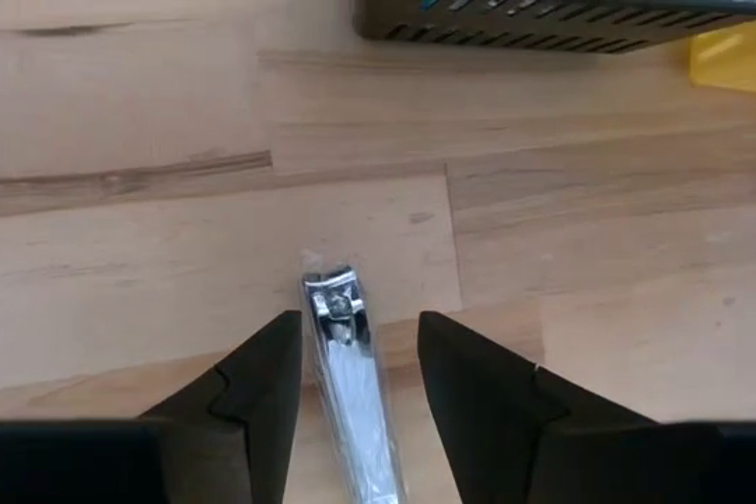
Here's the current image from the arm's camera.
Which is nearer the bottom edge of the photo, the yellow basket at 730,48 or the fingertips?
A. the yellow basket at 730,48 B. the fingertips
B
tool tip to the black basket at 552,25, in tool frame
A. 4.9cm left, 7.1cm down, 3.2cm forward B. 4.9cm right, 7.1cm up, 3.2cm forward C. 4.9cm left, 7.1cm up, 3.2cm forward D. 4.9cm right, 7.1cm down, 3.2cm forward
B
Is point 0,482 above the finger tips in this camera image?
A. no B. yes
A
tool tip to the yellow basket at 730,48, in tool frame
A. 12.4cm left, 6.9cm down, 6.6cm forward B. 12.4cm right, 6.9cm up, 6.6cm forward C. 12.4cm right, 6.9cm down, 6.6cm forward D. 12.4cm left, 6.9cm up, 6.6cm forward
B
